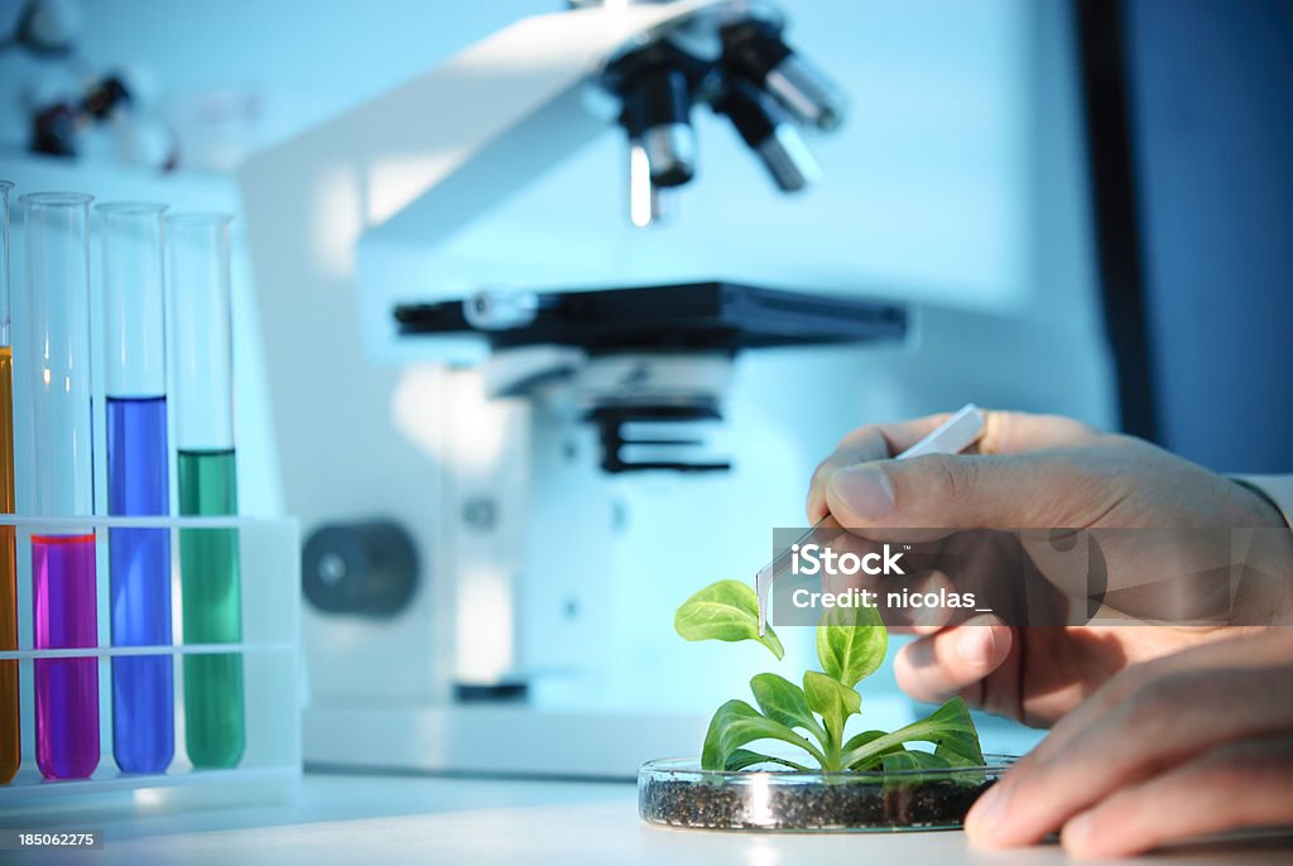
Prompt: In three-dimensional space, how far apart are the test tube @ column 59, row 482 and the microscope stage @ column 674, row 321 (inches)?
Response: about 8.4 inches

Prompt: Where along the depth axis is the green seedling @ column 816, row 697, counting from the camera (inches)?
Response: about 21.6 inches

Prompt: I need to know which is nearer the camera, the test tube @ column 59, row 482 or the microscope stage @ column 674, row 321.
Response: the test tube

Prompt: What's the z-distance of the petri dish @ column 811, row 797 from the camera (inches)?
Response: about 21.1 inches

